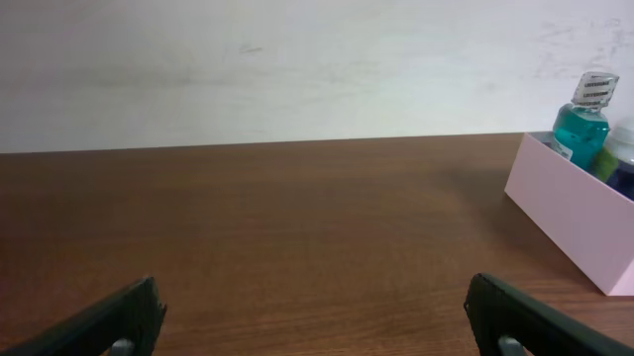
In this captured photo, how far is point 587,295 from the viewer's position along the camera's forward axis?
30.3 centimetres

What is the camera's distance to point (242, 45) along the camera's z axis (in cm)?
53.6

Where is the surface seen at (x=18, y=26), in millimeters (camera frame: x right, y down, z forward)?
(-456, -232, 486)

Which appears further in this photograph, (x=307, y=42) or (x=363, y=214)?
(x=307, y=42)

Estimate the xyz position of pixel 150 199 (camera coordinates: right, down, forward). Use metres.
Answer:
(-0.239, 0.029, 0.454)

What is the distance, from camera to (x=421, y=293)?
30.6cm

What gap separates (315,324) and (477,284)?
0.216 m

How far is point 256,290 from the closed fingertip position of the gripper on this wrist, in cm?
23.6

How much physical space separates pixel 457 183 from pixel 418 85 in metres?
0.219

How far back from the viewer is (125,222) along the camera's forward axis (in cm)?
40.8

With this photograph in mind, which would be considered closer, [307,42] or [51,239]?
[51,239]

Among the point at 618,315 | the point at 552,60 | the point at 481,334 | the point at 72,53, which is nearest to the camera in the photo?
the point at 481,334

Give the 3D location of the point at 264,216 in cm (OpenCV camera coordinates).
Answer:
(-7.0, 4.8, 41.6)

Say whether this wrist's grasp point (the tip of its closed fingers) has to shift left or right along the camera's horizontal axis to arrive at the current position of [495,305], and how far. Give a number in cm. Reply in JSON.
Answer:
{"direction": "right", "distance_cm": 4.6}

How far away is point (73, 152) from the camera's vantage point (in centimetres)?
59.0

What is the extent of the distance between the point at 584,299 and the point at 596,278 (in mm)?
32

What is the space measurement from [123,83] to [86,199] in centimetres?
21.4

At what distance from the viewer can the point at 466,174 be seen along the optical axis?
19.93 inches

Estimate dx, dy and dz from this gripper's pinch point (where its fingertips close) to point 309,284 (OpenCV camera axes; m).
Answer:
(-0.008, 0.070, 0.221)

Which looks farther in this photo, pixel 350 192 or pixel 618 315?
pixel 350 192

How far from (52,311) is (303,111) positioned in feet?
1.493

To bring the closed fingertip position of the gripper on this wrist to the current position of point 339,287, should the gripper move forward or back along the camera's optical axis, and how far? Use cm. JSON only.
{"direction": "forward", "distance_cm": 21.9}

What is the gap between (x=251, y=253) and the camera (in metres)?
0.355

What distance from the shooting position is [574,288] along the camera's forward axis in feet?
1.018

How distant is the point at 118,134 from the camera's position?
1.936 ft

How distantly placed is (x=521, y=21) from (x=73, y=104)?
0.797 meters

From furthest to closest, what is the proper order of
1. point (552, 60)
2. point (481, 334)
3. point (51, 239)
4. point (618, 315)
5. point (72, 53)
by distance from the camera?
point (552, 60) → point (72, 53) → point (51, 239) → point (618, 315) → point (481, 334)
